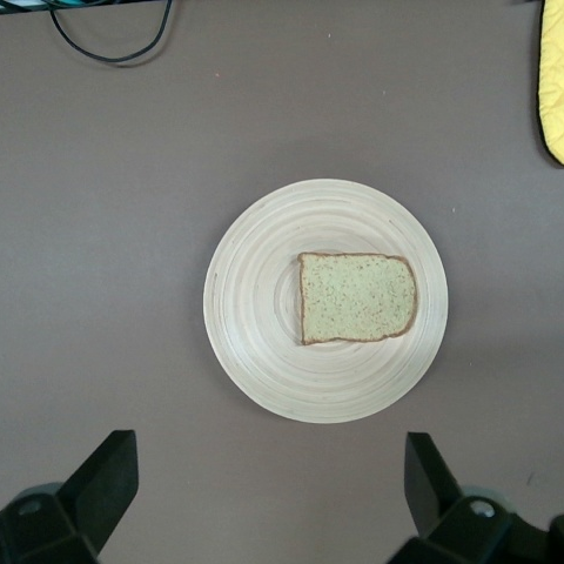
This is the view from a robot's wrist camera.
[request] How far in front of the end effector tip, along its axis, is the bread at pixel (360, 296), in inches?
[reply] The bread at pixel (360, 296): 16.3 inches.
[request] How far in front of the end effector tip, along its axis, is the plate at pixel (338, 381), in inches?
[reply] The plate at pixel (338, 381): 16.7 inches.
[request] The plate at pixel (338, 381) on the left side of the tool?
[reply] No.
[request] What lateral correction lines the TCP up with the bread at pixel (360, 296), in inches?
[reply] 3.4 inches to the right or so.
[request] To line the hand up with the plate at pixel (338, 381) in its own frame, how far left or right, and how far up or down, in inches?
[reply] It's 2.4 inches to the right and 3.9 inches down.
